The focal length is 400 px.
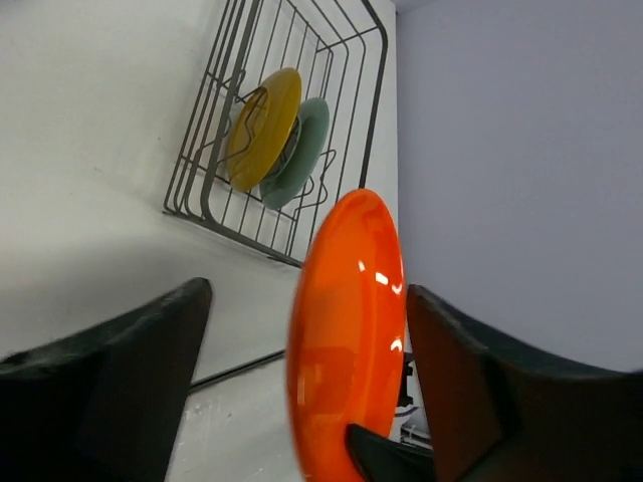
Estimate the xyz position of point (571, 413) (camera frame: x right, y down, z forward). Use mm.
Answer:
(32, 22, 50)

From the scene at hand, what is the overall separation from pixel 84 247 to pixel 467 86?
2.622ft

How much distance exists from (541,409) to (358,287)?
16.9 centimetres

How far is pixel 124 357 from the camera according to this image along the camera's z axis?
0.284 ft

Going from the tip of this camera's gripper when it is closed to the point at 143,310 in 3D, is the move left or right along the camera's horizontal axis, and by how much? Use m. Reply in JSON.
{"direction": "left", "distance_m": 0.043}

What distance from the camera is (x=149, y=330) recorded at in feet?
0.323

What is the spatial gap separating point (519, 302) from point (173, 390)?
0.820 m

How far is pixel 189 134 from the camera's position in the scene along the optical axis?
45.8 cm

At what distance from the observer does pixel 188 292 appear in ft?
0.417

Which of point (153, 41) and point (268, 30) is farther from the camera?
point (268, 30)

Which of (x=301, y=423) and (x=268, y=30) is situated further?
(x=268, y=30)

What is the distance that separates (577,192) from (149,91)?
738 mm

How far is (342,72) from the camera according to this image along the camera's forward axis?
0.719 m

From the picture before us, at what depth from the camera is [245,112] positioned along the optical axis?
0.442 meters

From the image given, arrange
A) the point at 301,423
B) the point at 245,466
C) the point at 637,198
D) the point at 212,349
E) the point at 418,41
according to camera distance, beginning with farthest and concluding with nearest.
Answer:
1. the point at 418,41
2. the point at 637,198
3. the point at 245,466
4. the point at 212,349
5. the point at 301,423

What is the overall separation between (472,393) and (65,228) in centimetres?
38.0

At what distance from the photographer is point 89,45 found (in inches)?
14.48

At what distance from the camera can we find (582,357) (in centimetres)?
73.4

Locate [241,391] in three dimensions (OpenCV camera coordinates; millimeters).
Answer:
(-105, 193, 518)

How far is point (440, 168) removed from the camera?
887 mm

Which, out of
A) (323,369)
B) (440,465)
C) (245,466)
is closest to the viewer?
(440,465)

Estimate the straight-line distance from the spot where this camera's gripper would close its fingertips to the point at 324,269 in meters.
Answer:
0.033

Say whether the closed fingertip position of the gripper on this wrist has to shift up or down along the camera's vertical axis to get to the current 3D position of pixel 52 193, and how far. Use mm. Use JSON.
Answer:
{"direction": "up", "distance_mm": 62}

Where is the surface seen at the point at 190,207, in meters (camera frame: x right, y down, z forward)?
(-0.152, -0.043, 0.458)

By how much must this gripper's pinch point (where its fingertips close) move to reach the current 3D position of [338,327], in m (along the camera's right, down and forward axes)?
(0.015, 0.026, 0.053)

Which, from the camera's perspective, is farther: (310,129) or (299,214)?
(299,214)

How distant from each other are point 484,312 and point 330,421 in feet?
2.414
